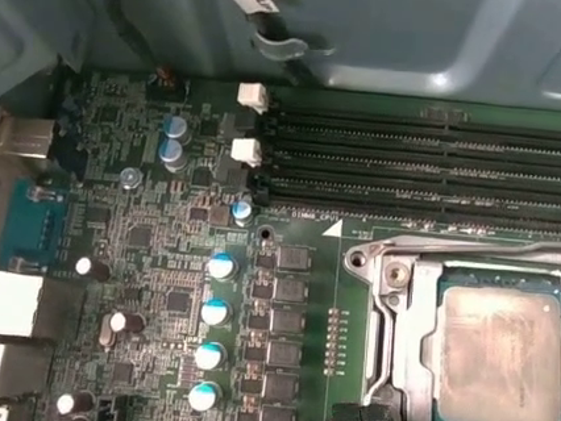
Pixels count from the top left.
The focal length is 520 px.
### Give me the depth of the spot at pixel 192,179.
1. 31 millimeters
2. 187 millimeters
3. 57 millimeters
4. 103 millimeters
2

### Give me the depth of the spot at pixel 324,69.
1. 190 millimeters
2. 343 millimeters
1

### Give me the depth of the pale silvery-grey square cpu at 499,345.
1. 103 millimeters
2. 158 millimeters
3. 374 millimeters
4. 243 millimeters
2

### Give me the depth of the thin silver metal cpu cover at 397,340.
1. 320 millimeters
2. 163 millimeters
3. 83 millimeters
2

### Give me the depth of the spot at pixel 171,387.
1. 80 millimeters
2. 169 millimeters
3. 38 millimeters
2

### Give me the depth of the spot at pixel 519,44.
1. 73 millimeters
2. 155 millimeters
2

